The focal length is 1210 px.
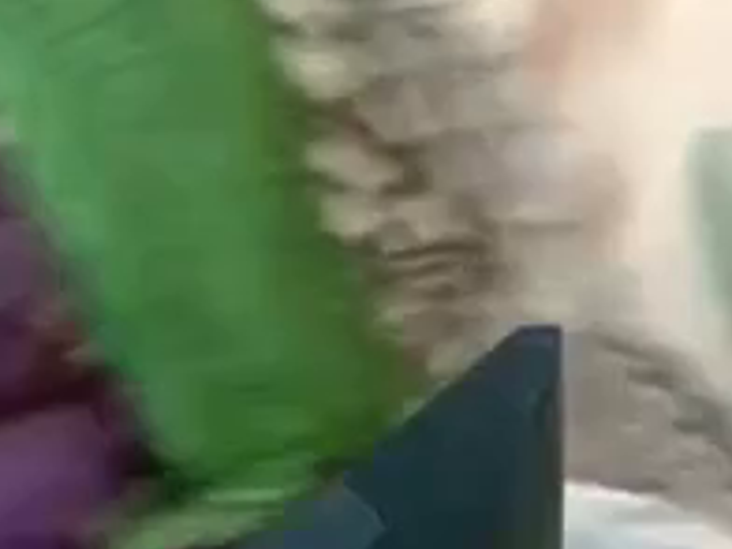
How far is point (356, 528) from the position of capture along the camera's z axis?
0.07 m

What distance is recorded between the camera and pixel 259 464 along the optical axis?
30.6 centimetres

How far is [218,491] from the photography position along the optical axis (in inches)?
12.23

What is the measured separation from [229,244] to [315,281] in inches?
0.94

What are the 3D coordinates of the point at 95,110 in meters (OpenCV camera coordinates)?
(-0.054, -0.034, 0.260)

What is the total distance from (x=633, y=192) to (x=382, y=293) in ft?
0.50

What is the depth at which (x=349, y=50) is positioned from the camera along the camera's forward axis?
270 mm

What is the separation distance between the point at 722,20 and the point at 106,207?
0.932 feet

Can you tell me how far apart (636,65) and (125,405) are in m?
0.24

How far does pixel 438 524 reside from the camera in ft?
0.23

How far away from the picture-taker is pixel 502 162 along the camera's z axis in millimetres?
257

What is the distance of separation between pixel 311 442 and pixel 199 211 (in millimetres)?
66

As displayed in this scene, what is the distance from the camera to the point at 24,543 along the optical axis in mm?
313

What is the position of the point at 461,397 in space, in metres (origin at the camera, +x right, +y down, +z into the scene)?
(0.007, 0.009, 0.090)

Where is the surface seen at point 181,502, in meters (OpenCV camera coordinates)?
(-0.043, 0.055, 0.316)

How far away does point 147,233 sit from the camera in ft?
0.90

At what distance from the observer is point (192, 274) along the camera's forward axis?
0.914 feet
